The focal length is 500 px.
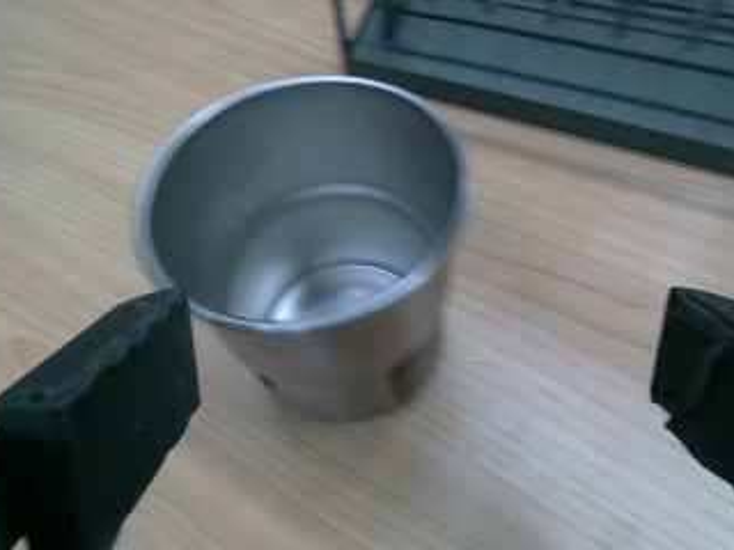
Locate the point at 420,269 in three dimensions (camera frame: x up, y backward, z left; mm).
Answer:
(1, -102, -11)

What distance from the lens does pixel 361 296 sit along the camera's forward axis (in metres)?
0.193

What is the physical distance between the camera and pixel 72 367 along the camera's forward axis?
6.4 cm

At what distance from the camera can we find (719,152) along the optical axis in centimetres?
20.2

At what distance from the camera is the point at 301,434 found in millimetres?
171

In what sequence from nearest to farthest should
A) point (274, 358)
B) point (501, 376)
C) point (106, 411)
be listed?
point (106, 411) < point (274, 358) < point (501, 376)

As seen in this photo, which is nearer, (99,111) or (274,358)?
(274,358)

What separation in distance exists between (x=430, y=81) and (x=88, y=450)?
229mm

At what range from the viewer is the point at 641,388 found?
165 millimetres

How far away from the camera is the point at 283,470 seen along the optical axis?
0.541 feet

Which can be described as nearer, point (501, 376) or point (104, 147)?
point (501, 376)

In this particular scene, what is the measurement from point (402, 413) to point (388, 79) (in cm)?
17.3

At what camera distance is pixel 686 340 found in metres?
0.077

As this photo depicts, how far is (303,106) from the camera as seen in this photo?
149mm

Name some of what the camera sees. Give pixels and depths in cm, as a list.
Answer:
- steel cup (306,241): 18.1 cm

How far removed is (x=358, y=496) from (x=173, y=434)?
0.311ft

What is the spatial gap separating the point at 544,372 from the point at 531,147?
110mm

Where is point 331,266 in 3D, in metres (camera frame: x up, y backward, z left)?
(0.003, -0.192, 0.013)
